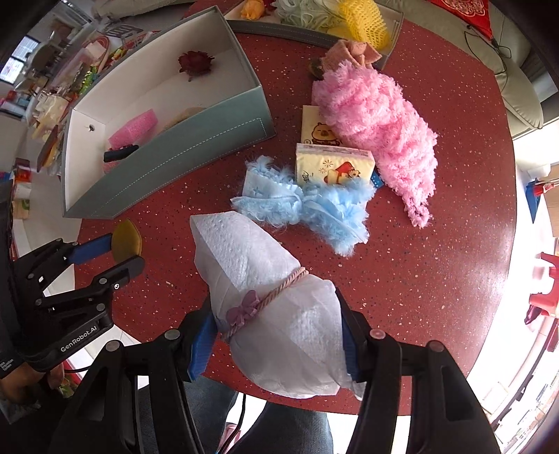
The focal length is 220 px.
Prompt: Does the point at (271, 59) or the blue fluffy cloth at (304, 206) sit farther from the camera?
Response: The point at (271, 59)

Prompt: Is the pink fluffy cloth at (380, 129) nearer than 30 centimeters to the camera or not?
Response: Yes

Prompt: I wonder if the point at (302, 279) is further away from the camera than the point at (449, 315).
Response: No

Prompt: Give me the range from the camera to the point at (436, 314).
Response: Around 21.9 centimeters

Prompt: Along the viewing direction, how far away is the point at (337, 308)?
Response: Around 8.9 centimeters

